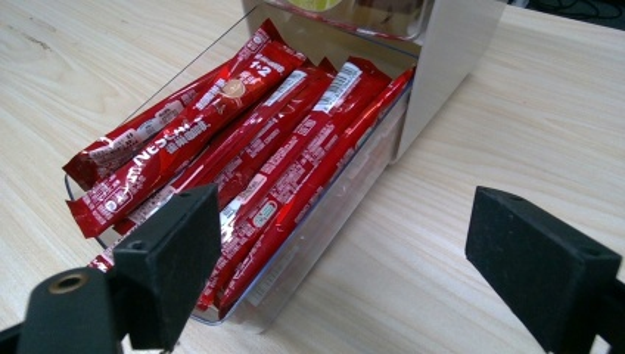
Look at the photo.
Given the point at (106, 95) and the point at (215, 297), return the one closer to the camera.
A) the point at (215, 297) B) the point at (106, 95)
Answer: A)
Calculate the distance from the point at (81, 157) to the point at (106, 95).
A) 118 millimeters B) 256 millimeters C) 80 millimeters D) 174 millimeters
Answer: D)
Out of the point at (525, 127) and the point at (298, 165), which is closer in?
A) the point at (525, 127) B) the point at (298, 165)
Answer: B)
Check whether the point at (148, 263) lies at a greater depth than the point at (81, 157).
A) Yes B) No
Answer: B)
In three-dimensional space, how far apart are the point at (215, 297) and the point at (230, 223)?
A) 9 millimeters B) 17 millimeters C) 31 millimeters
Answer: C)
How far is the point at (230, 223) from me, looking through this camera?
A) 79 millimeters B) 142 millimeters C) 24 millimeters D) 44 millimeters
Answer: B)
